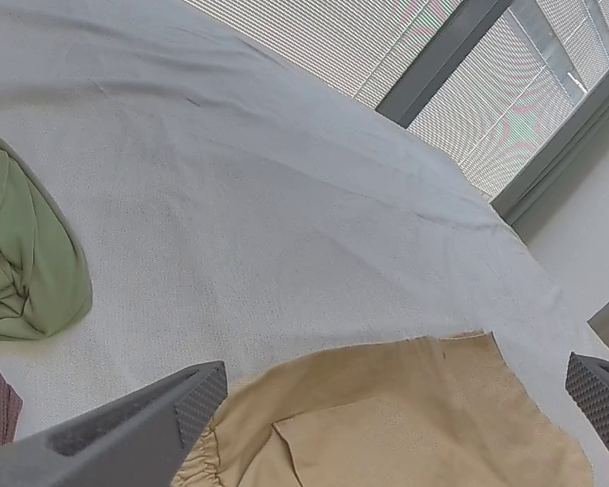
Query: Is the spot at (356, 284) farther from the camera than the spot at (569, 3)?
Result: No.
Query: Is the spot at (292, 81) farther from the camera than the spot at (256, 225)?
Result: Yes.
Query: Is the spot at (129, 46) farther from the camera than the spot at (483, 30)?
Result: No.
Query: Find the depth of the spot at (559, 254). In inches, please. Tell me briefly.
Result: The spot at (559, 254) lies at roughly 69.5 inches from the camera.
